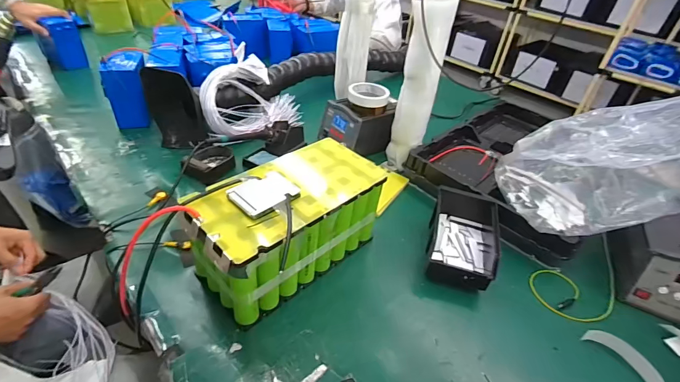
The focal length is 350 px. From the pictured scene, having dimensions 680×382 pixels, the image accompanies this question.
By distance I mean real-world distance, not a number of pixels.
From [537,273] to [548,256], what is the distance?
3.9 centimetres

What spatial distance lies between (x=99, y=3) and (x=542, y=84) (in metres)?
2.624

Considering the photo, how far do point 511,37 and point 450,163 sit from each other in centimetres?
223.2

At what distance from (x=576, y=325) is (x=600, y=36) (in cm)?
224.7

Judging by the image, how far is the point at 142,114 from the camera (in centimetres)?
85.8

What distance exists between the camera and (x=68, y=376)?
53.7 centimetres

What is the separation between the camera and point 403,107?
0.729 metres

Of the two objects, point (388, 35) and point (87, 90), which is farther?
point (388, 35)

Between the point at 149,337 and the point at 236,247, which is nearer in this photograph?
the point at 236,247

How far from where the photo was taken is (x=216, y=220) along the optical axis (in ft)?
1.406

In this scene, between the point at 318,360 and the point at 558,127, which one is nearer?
the point at 318,360

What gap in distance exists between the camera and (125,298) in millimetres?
488

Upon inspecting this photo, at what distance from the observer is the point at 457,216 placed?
658 mm

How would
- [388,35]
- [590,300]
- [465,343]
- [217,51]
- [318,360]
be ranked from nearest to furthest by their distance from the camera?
[318,360] < [465,343] < [590,300] < [217,51] < [388,35]

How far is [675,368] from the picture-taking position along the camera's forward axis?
0.483 meters

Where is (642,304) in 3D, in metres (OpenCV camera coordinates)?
(0.481, 0.181, 0.556)

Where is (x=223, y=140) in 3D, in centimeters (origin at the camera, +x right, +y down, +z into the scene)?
(-21.2, -9.3, 63.9)

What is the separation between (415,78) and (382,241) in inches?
12.75

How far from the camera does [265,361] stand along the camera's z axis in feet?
1.456

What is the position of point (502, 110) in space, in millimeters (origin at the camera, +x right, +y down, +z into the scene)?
(469, -232, 1011)

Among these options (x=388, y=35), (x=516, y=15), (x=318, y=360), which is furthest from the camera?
(x=516, y=15)

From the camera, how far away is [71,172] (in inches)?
27.81

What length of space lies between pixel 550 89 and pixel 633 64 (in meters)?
0.833
